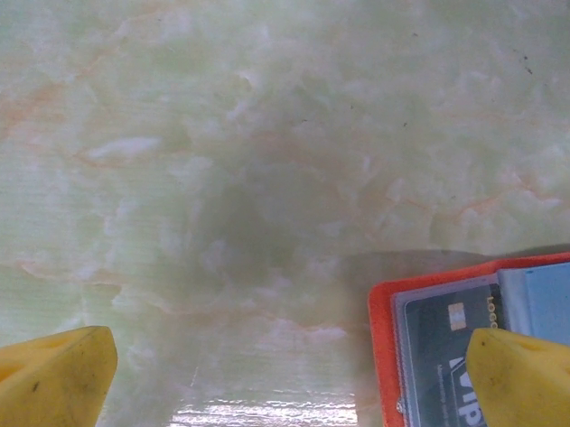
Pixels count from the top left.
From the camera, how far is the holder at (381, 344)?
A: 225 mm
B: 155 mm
B
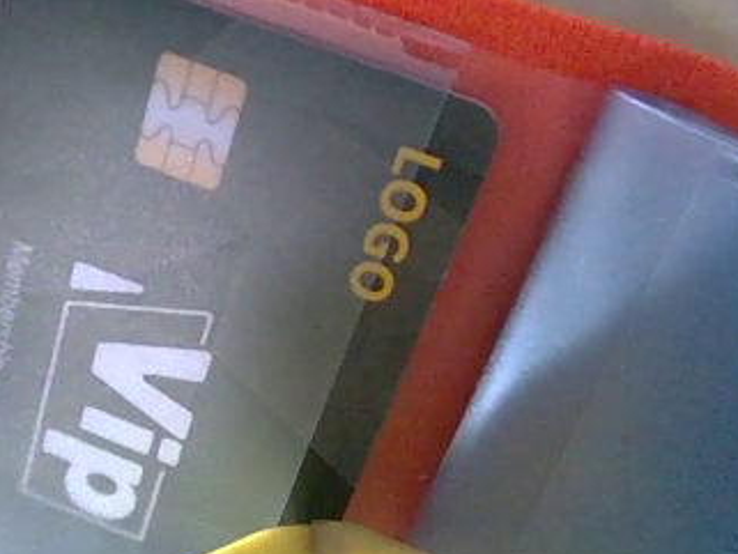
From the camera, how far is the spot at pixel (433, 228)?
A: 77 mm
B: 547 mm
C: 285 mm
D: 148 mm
A
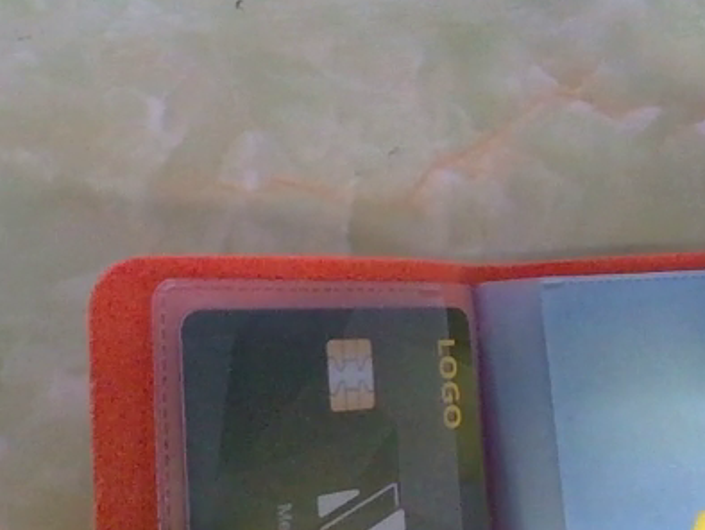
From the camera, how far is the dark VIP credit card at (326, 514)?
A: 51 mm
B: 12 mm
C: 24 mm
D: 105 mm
D
